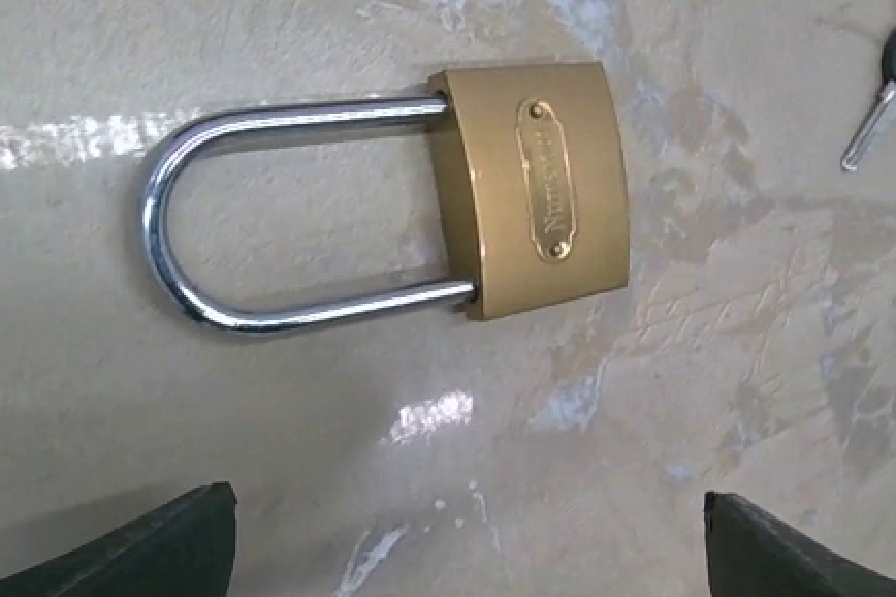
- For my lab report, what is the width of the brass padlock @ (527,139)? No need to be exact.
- Approximately 5 cm.
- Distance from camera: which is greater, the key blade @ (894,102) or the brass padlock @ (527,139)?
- The key blade.
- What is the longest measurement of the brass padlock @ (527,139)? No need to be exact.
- Approximately 11 cm.
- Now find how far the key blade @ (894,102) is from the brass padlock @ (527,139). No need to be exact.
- Approximately 16 cm.
